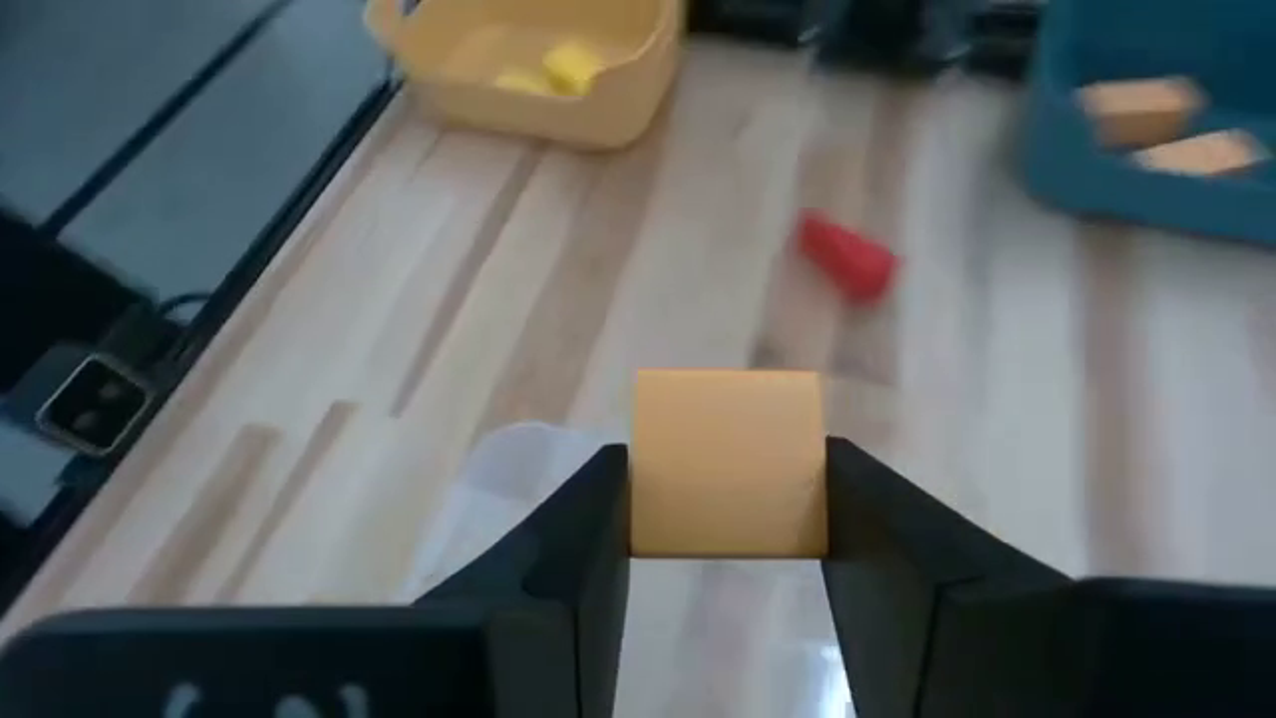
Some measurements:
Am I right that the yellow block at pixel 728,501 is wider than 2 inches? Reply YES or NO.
NO
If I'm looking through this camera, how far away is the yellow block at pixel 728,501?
3.7 inches
